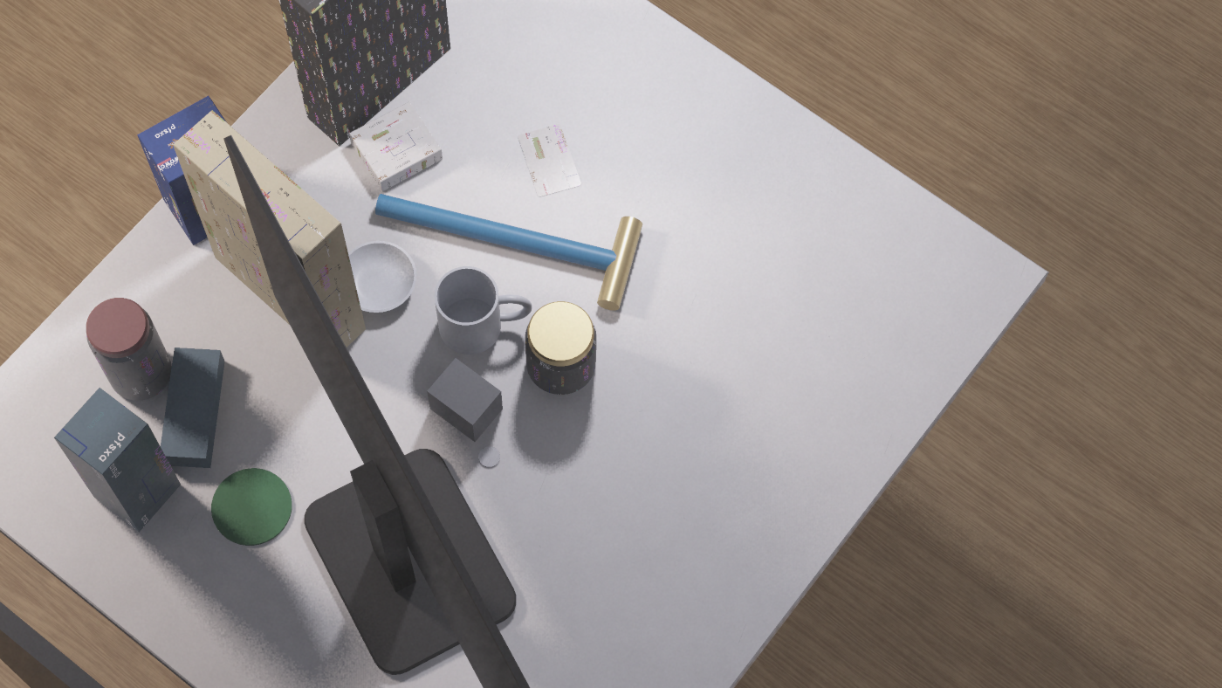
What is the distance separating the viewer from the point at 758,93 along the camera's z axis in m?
2.552

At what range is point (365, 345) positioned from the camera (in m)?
2.419

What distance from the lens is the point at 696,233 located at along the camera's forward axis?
248.0 cm

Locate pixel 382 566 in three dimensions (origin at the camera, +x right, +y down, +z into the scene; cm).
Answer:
(-24.9, 24.2, 229.7)

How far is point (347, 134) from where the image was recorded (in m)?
2.509

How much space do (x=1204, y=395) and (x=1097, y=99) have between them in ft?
1.783

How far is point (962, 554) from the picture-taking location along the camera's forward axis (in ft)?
10.637

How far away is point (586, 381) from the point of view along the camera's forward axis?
7.847 feet

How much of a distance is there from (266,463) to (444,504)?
20.8cm

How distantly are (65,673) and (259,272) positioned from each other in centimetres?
52.9

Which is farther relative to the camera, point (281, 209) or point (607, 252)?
point (607, 252)

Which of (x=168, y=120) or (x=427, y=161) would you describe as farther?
(x=427, y=161)

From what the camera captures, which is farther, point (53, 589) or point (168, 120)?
point (53, 589)

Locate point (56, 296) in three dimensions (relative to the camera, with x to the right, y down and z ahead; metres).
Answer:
(-0.888, -0.076, 3.375)

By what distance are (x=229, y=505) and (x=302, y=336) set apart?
0.255 meters

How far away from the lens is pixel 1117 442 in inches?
130.56

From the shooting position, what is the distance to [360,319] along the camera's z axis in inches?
94.23
